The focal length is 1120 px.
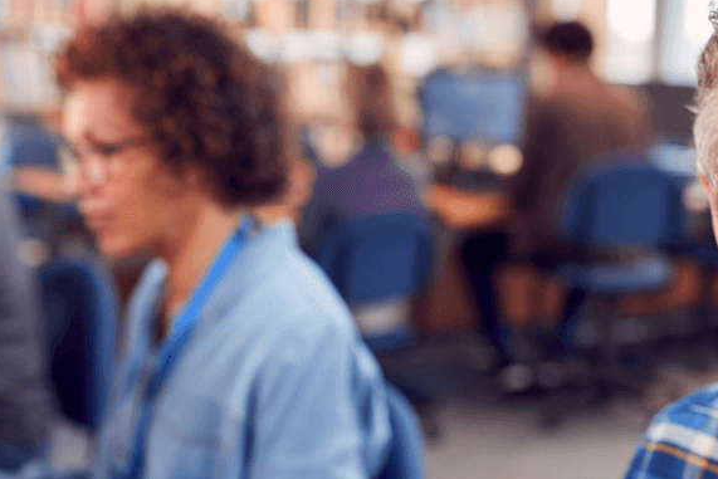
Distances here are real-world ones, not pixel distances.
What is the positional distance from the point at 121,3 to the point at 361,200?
2417 millimetres

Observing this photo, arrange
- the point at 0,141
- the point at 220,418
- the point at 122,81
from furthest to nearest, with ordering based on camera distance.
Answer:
the point at 0,141, the point at 122,81, the point at 220,418

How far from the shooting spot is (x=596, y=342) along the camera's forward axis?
16.4 ft

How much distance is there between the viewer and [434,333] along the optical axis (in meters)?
5.74

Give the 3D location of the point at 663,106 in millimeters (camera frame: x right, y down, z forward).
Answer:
(1619, -709, 5930)

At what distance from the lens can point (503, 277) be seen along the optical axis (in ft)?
19.0

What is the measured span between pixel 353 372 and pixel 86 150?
0.53 m

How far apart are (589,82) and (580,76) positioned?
0.07m

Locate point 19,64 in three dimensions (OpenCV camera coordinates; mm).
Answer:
(-1699, -871, 5883)

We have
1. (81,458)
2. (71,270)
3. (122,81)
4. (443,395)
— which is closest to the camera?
(122,81)

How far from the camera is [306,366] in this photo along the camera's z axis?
1.35m

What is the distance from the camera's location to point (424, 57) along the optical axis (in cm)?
696

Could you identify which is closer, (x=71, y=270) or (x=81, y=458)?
(x=71, y=270)

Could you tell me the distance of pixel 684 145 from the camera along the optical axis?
5.80m

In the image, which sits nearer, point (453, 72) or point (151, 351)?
point (151, 351)

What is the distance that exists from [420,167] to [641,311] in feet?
5.19

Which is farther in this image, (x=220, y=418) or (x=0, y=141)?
(x=0, y=141)

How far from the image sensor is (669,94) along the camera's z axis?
5889 millimetres

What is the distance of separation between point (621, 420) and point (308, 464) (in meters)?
3.44

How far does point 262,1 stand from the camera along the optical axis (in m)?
6.47

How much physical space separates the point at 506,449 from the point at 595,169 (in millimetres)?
1131

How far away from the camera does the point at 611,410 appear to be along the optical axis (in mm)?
4631

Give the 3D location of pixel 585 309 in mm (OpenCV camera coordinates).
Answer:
(1117, 347, 5469)
